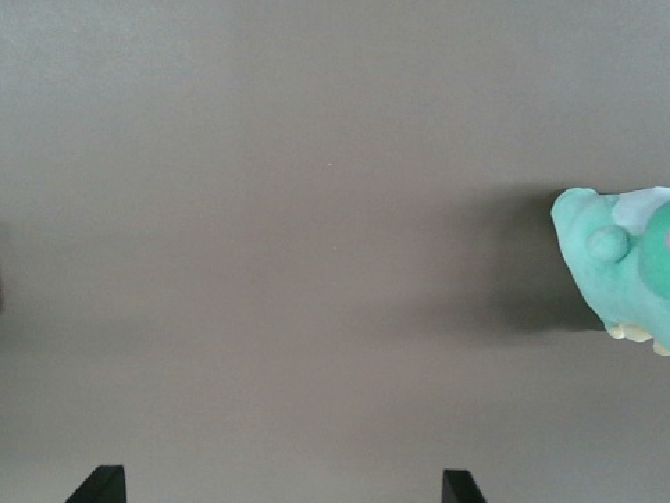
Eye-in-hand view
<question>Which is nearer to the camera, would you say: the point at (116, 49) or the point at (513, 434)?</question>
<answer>the point at (116, 49)</answer>
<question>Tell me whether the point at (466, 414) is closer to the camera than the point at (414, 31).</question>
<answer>no</answer>
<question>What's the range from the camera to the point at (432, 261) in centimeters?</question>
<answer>46.2 centimetres</answer>
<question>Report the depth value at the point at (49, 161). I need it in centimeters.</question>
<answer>43.5 centimetres</answer>
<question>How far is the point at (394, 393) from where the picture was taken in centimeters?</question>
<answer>49.7 centimetres</answer>
